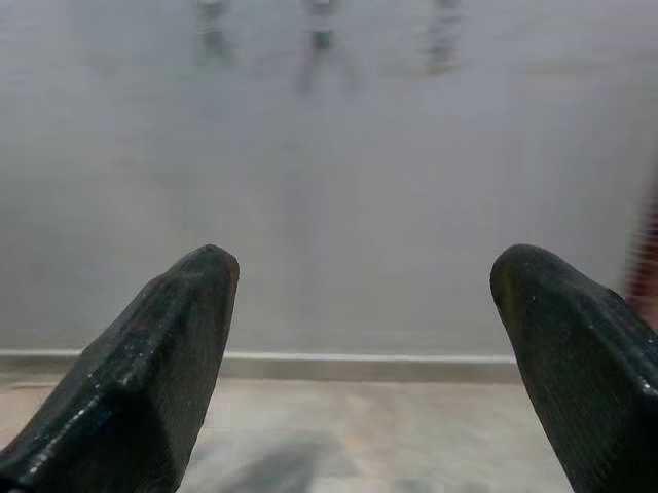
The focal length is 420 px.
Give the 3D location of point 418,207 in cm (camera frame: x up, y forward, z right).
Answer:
(7.8, 88.5, 18.9)

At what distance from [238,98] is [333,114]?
0.195m

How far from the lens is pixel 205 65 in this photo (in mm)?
816

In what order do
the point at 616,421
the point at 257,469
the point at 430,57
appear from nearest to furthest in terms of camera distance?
1. the point at 616,421
2. the point at 430,57
3. the point at 257,469

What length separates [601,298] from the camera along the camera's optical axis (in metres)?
0.070

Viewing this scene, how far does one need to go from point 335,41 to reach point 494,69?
30.5cm

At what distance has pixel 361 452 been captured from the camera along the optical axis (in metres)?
0.963

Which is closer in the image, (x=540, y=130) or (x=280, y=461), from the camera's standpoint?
(x=540, y=130)

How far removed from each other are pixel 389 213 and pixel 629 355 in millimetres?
844

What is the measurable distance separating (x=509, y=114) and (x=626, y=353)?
848 millimetres

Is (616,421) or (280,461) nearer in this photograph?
(616,421)

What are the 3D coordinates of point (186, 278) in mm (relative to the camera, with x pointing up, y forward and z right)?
(-6, 77, -27)

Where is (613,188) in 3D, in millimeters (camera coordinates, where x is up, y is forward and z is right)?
(115, 840, 574)

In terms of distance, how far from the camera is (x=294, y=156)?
34.08 inches

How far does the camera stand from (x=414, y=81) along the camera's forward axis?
0.797 m

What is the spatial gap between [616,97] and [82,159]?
3.580 ft

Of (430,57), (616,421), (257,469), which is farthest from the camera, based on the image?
(257,469)

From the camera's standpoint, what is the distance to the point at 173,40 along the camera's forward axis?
803 mm

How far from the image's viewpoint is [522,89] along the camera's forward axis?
2.602 feet

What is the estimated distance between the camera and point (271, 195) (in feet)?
2.963

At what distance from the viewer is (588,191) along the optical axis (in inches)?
33.28

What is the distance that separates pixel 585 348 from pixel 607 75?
93.3 cm

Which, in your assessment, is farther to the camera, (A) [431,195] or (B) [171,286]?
(A) [431,195]
